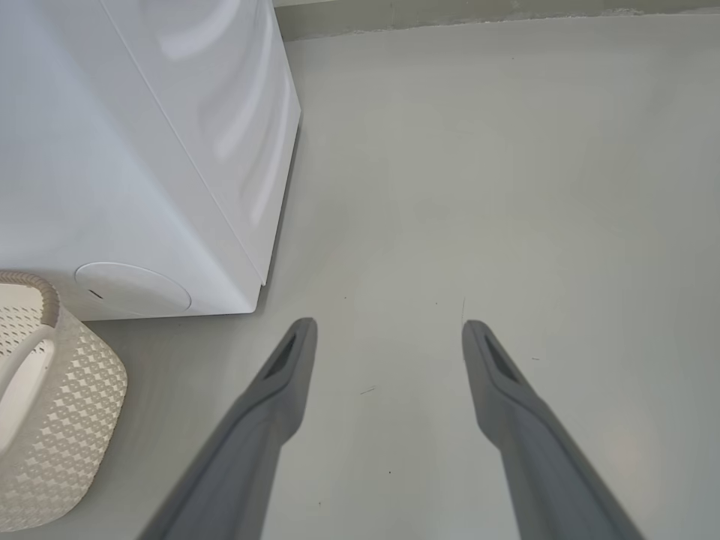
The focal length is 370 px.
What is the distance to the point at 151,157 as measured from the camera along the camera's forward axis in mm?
234

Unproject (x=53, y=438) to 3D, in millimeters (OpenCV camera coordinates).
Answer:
(-229, 126, 276)

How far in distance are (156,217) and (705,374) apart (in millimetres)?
452

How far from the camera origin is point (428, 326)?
357 millimetres

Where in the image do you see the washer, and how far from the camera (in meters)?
[86,149], 0.217 meters

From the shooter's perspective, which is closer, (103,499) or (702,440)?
(702,440)

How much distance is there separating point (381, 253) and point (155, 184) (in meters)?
0.237

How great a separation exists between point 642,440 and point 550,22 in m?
0.723

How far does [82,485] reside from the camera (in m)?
0.306

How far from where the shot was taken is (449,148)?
1.636ft

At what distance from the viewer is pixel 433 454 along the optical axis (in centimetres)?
29.1

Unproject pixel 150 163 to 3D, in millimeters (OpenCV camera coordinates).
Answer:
(-131, -66, 233)

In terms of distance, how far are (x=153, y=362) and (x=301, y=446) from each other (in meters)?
0.184

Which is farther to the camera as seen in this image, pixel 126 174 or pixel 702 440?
pixel 702 440

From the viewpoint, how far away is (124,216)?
26.3 centimetres

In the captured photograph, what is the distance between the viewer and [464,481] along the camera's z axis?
277 millimetres

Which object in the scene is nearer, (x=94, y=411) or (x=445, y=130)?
(x=94, y=411)

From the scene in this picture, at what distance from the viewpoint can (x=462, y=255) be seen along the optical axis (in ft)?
1.304
